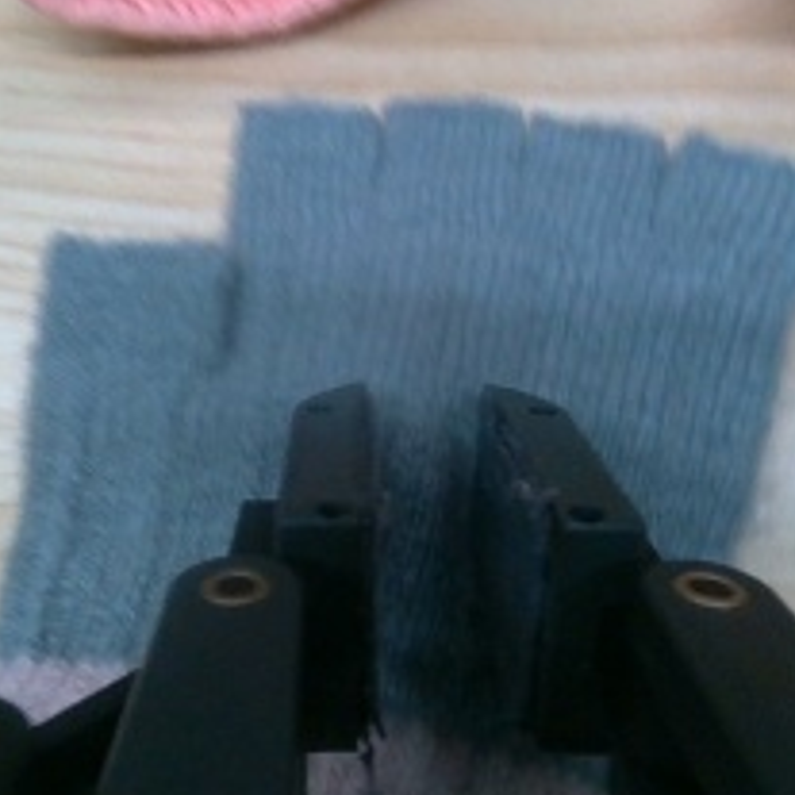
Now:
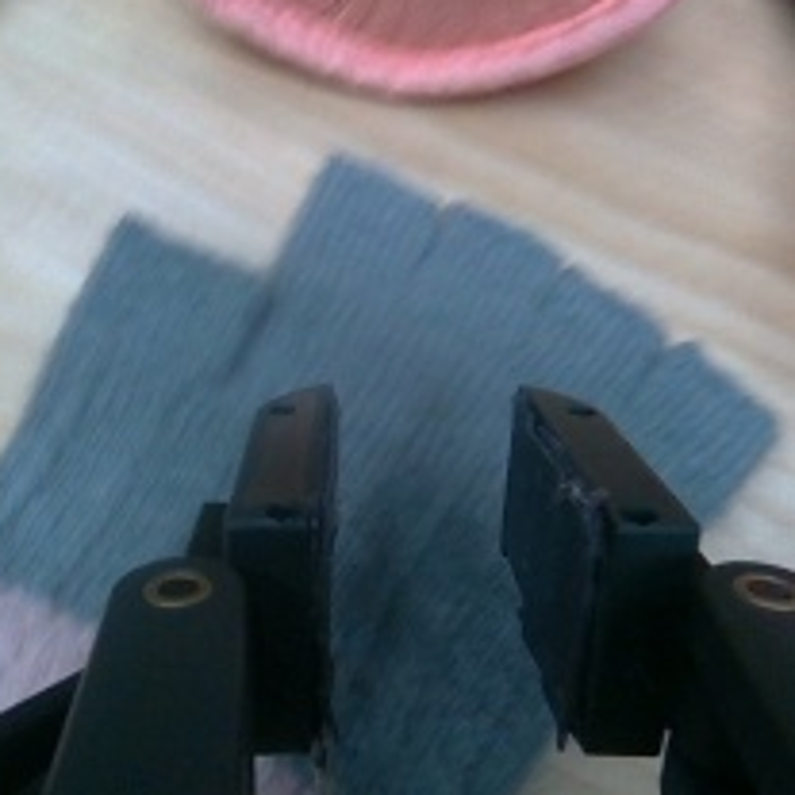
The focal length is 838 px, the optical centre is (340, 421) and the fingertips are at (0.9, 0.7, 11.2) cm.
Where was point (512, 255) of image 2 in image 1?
[467, 127]
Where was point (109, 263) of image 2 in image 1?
[56, 288]
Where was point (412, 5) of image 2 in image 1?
out of view
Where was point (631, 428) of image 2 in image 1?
[667, 243]
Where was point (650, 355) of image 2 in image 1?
[657, 163]
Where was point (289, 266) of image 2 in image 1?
[244, 224]
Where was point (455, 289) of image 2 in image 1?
[423, 181]
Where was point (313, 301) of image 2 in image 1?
[281, 249]
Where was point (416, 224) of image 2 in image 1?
[357, 136]
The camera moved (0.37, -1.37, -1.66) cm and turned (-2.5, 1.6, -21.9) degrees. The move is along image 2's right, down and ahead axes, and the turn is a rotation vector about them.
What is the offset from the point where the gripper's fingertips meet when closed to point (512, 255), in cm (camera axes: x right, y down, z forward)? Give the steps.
Match in image 1: (467, 127)
Lens distortion: small
Corrected for the turn = (467, 127) rotated by (2.5, -1.6, 21.9) degrees = (554, 153)
Shift in y = 153 - 255 = -102 px
Pixels from centre = 153 - 421 = -268 px
Depth = (focal length * move down - pixels from centre * move ahead) / shift = (838 * (-1.37) - (-268) * (-1.66)) / (-102) = (-1148.06 - 444.88) / (-102) = -1592.94 / (-102) = 15.6 cm
Right of the camera = (x - centre x) * depth / focal length = (512 - 340) * 15.6 / 838 = 3.2 cm
Down from the camera = (y - centre y) * depth / focal length = (255 - 421) * 15.6 / 838 = -3.1 cm
From the fingertips = (right, down, depth) - fingertips = (3.2, -3.1, 15.6) - (0.9, 0.7, 11.2) = (2.3, -3.8, 4.4) cm
Would the fingertips close on that exact spot? no
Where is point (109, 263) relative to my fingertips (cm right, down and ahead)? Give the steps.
Match in image 1: (56, 288)
Lens distortion: small
Corrected for the turn = (56, 288) rotated by (2.5, -1.6, 21.9) degrees = (106, 147)
Shift in y = 147 - 263 = -116 px
Pixels from centre = 147 - 421 = -274 px
Depth = (focal length * move down - pixels from centre * move ahead) / shift = (838 * (-1.37) - (-274) * (-1.66)) / (-116) = (-1148.06 - 454.84) / (-116) = -1602.9 / (-116) = 13.8 cm
Right of the camera = (x - centre x) * depth / focal length = (109 - 340) * 13.8 / 838 = -3.8 cm
Down from the camera = (y - centre y) * depth / focal length = (263 - 421) * 13.8 / 838 = -2.6 cm
From the fingertips = (right, down, depth) - fingertips = (-3.8, -2.6, 13.8) - (0.9, 0.7, 11.2) = (-4.7, -3.3, 2.6) cm
Would the fingertips close on that exact spot? no
